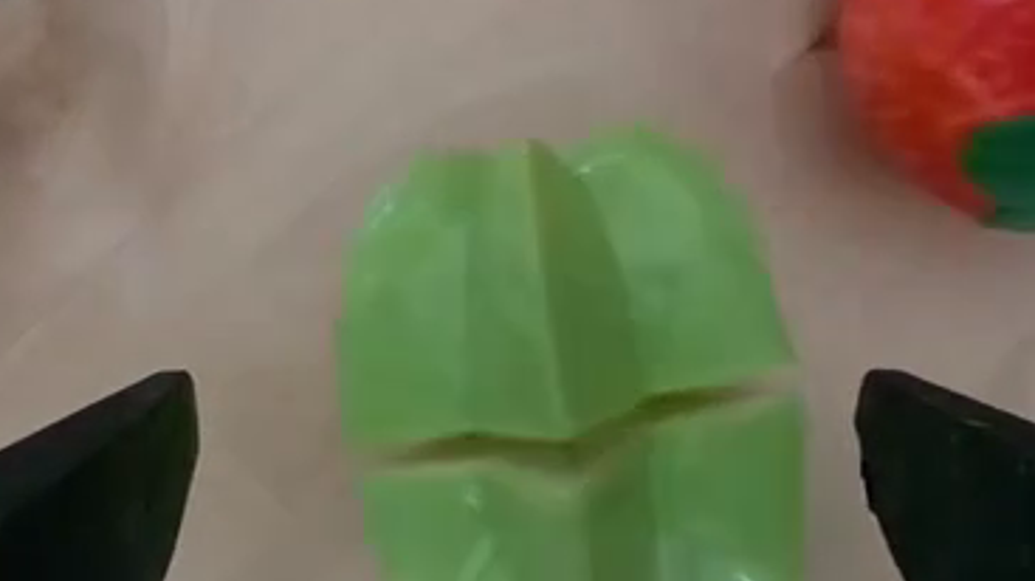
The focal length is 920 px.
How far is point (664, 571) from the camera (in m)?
0.094
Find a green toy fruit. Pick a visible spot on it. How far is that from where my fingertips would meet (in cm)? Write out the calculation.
Where the fingertips would meet: at (502, 409), depth ≈ 11.0 cm
Green toy fruit: at (562, 328), depth ≈ 9.3 cm
Forward = object depth - fingertip depth = 9.3 - 11.0 = -1.7 cm
Right of the fingertips ≈ 0.5 cm
Down from the fingertips ≈ -1.1 cm
Total distance = √(forward² + right² + down²) = √((-1.7)² + 0.5² + (-1.1)²) = 2.1 cm
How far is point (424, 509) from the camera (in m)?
0.102
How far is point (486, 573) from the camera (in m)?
0.099
